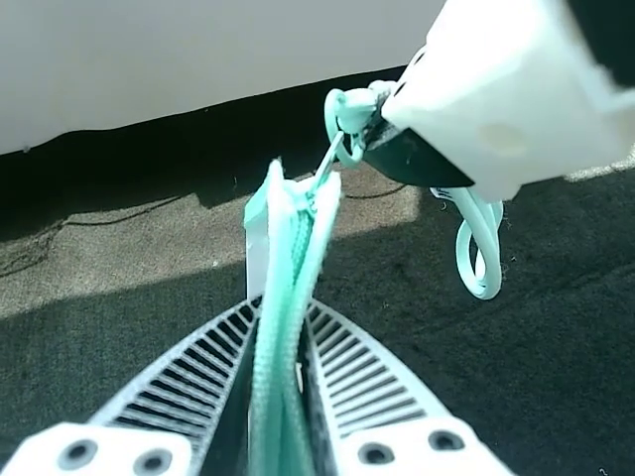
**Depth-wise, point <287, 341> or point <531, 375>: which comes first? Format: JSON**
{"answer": "point <287, 341>"}

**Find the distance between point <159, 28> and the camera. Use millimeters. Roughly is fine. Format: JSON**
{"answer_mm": 375}

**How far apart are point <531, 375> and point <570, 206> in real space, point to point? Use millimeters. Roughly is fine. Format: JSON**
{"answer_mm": 153}

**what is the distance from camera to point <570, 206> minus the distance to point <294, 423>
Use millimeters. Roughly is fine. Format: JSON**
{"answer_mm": 269}

